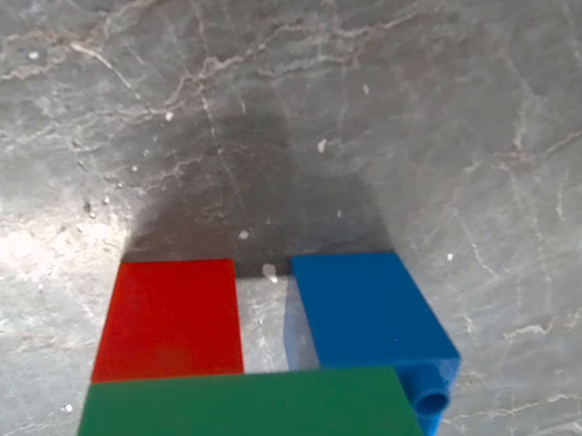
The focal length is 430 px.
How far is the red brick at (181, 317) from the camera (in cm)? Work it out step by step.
Real size ~ 3.2 cm
Edge pixels: (104, 323), (238, 314)
Size in pixels = sqrt((238 - 104)**2 + (323 - 314)**2) = 134 px
Distance from the camera = focal length * real size / size in pixels = 430 * 3.2 / 134 = 10.3 cm
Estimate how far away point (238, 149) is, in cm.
10.4
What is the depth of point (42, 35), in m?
0.088
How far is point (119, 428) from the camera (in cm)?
7.5
